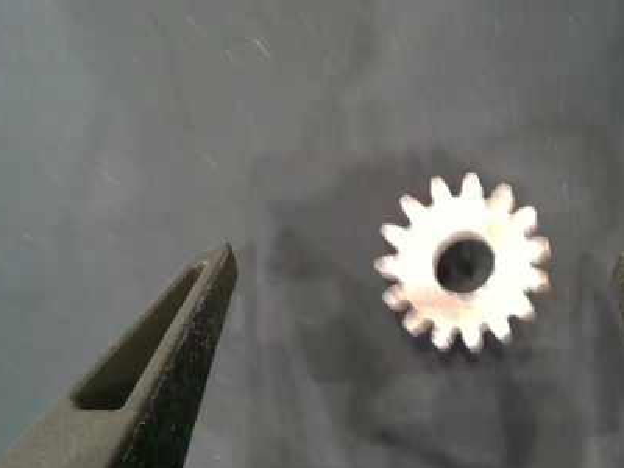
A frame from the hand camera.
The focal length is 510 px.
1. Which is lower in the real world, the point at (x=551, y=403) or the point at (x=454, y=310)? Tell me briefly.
The point at (x=551, y=403) is lower.
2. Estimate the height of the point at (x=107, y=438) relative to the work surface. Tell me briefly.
Its height is 80mm.
